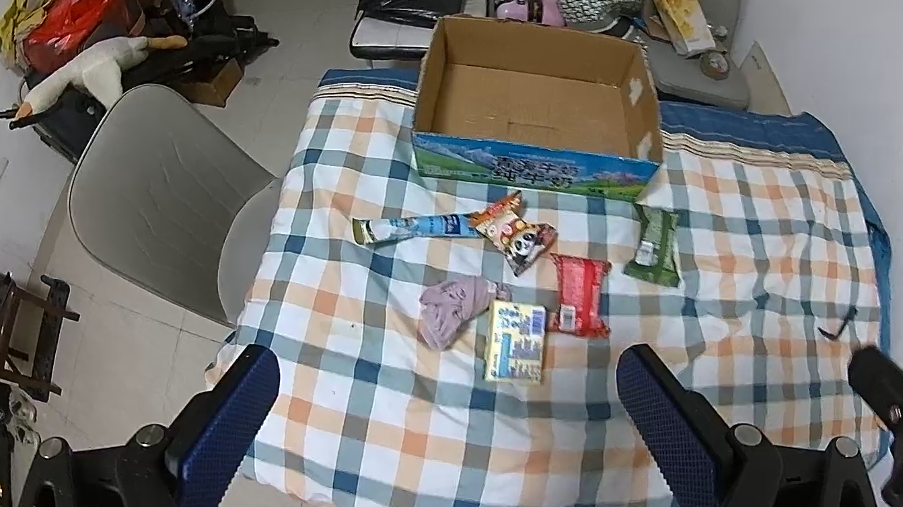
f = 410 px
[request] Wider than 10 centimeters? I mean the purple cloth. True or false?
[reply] False.
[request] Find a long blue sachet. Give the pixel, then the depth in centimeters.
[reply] (410, 228), 55 centimeters
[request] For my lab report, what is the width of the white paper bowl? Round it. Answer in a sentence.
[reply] There isn't a white paper bowl in this view.
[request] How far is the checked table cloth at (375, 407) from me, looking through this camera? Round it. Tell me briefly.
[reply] Close to 47 centimeters.
